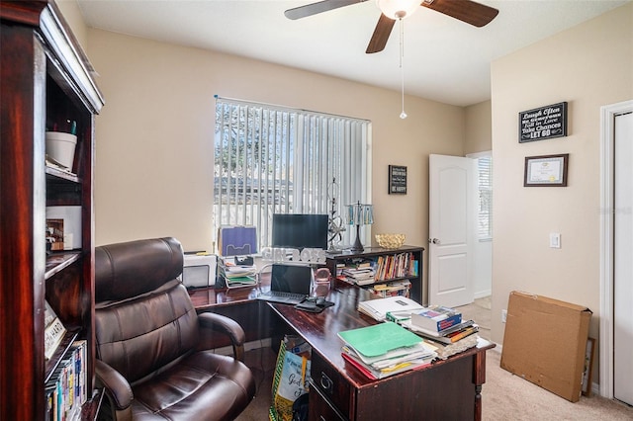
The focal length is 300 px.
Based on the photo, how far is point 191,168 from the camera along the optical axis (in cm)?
266

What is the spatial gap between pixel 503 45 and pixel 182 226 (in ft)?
10.8

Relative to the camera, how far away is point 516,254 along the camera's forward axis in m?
2.74

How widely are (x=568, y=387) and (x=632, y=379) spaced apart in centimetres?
40

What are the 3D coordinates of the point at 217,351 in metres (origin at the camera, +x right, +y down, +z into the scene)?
(-0.92, 1.30, 2.72)

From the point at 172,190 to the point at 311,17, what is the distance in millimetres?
1803

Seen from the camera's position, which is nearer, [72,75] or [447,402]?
[72,75]

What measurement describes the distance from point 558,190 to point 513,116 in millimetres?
797

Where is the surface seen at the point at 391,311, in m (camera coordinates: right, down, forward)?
(0.42, 0.56, 1.65)

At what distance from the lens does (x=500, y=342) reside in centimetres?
286

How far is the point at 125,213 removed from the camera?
2438 mm

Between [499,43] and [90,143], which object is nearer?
[90,143]

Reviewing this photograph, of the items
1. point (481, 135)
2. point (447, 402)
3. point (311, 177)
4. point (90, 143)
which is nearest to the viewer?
point (90, 143)

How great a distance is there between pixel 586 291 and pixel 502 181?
3.62 feet

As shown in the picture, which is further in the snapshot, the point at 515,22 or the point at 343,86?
the point at 343,86

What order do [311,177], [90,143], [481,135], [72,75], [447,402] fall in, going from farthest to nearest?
[481,135] > [311,177] > [447,402] > [90,143] > [72,75]

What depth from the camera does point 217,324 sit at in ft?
6.04

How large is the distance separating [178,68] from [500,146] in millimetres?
3086

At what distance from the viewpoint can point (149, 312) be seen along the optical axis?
1.70 m

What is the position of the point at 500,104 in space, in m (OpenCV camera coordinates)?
(1.79, -1.03, 2.86)

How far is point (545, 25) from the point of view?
7.64 feet

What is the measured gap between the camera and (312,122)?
10.5 feet

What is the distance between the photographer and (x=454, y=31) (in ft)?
7.82
